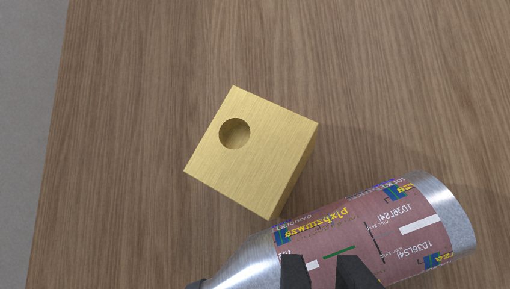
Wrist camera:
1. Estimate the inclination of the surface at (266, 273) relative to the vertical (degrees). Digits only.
78
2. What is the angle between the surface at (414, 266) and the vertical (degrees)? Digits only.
48
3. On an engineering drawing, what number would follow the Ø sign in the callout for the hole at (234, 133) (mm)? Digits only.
24
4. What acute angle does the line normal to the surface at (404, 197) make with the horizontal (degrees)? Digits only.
54
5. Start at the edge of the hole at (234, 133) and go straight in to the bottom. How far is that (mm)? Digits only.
18
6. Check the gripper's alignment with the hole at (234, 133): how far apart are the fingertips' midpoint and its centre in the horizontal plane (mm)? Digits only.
98
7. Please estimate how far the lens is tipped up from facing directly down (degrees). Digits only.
17
